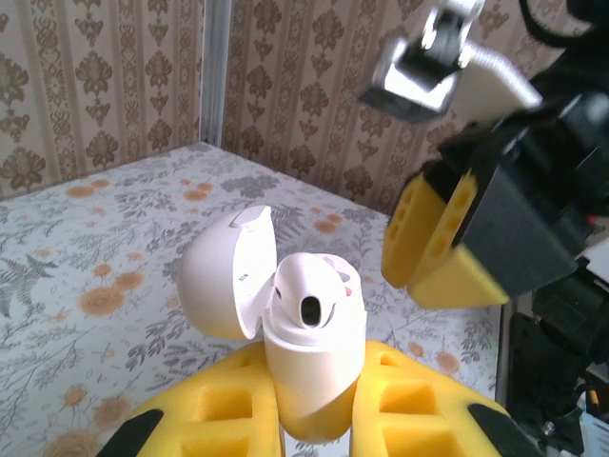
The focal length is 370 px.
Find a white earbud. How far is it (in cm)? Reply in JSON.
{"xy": [309, 288], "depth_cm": 6.6}
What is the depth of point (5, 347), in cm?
35.0
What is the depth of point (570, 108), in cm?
14.4
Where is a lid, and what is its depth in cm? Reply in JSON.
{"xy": [229, 264], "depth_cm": 6.5}
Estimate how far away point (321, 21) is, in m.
0.716
